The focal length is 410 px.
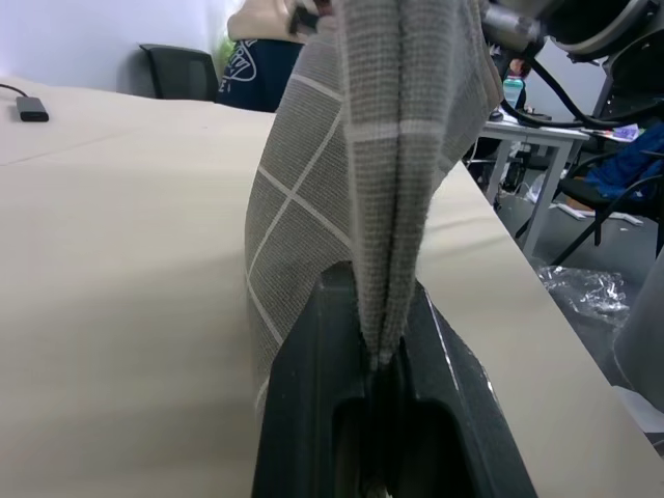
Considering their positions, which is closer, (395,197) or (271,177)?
(395,197)

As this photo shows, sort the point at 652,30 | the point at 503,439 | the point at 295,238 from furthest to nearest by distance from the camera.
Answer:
the point at 652,30, the point at 295,238, the point at 503,439

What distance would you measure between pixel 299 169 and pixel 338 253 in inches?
1.49

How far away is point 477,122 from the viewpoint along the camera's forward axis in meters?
0.130

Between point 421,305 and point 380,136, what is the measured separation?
2.9 centimetres

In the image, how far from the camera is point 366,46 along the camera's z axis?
6.1 centimetres

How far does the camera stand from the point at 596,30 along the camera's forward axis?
0.871 ft

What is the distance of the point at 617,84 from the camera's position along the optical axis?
28.5cm

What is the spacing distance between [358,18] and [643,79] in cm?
31.0

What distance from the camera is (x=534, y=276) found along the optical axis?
25.1cm

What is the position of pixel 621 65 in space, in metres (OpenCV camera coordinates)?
(0.199, -0.126, 0.275)

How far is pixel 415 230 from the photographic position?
0.061m

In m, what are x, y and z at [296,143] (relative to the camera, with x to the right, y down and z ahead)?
(-0.011, -0.036, 0.136)

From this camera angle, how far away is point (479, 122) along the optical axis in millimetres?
132

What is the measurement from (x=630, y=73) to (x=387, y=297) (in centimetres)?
31.7

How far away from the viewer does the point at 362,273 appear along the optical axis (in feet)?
0.205

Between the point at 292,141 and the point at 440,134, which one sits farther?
the point at 292,141

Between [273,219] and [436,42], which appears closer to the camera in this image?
[436,42]

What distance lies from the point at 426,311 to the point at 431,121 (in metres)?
0.031

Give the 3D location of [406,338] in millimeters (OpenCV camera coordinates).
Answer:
(12, 14, 63)

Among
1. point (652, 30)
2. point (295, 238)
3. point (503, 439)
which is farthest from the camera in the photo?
point (652, 30)

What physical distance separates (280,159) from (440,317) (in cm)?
9.2

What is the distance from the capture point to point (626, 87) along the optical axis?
0.282m
